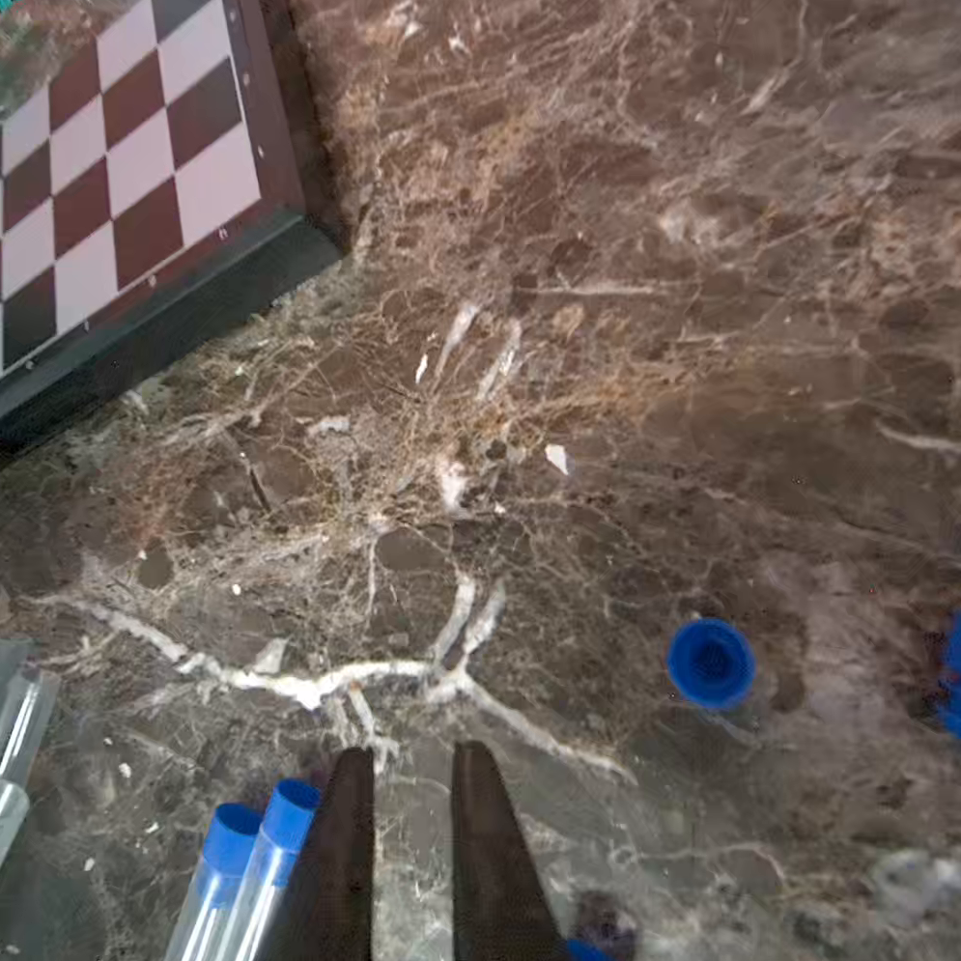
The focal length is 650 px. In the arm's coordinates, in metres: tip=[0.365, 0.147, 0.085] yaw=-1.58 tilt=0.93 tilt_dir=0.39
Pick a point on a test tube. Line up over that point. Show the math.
Test tube: at (210, 904)
Spot straight below the gripper: (545, 738)
Error right in the image ≈ -0.094 m
Error up in the image ≈ -0.042 m
Image right, in the arm's axes = (cos(yaw), sin(yaw)) = (cos(-1.58), sin(-1.58)) = (-0.009, -1.000)
Image up, in the arm's axes = (-sin(yaw), cos(yaw)) = (1.000, -0.009)
Move = error right × image right + error up × image up = -0.094 × (-0.009, -1.000) + (-0.042) × (1.000, -0.009) = (-0.041, 0.094) m
New position = tip + move = (0.365, 0.147) + (-0.041, 0.094) = (0.324, 0.241) m
Length of the move = √((-0.041)² + 0.094²) = 0.103 m
Lined up before moving (within 0.02 m)? 0.103 ≥ 0.02, so no
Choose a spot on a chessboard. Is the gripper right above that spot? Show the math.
Chessboard: at (132, 215)
Spot straight below the gripper: (545, 738)
Error right in the image ≈ -0.132 m
Error up in the image ≈ 0.159 m
Image right, in the arm's axes = (cos(yaw), sin(yaw)) = (cos(-1.58), sin(-1.58)) = (-0.009, -1.000)
Image up, in the arm's axes = (-sin(yaw), cos(yaw)) = (1.000, -0.009)
Move = error right × image right + error up × image up = -0.132 × (-0.009, -1.000) + 0.159 × (1.000, -0.009) = (0.160, 0.131) m
New position = tip + move = (0.365, 0.147) + (0.160, 0.131) = (0.525, 0.278) m
Length of the move = √(0.160² + 0.131²) = 0.207 m
Lined up (within 0.02 m)? 0.207 ≥ 0.02, so no
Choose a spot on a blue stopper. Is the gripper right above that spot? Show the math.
Blue stopper: at (712, 659)
Spot straight below the gripper: (545, 738)
Error right in the image ≈ 0.040 m
Error up in the image ≈ 0.016 m
Image right, in the arm's axes = (cos(yaw), sin(yaw)) = (cos(-1.58), sin(-1.58)) = (-0.009, -1.000)
Image up, in the arm's axes = (-sin(yaw), cos(yaw)) = (1.000, -0.009)
Move = error right × image right + error up × image up = 0.040 × (-0.009, -1.000) + 0.016 × (1.000, -0.009) = (0.016, -0.040) m
New position = tip + move = (0.365, 0.147) + (0.016, -0.040) = (0.381, 0.107) m
Length of the move = √(0.016² + (-0.040)²) = 0.043 m
Lined up (within 0.02 m)? 0.043 ≥ 0.02, so no
